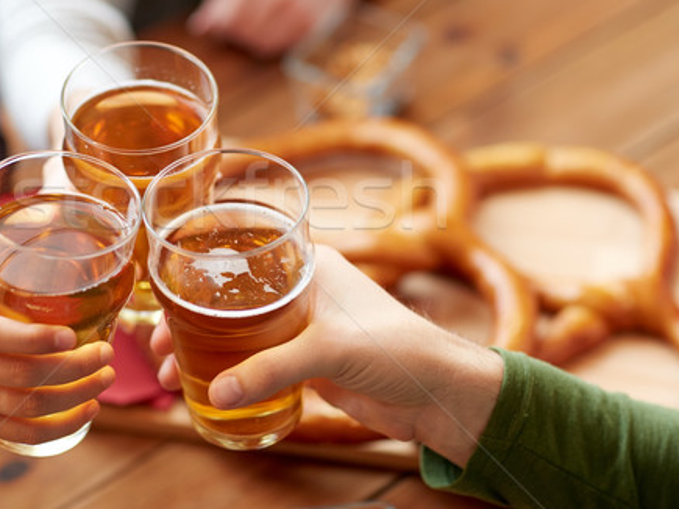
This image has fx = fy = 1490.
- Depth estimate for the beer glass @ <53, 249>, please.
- 72.9cm from the camera.
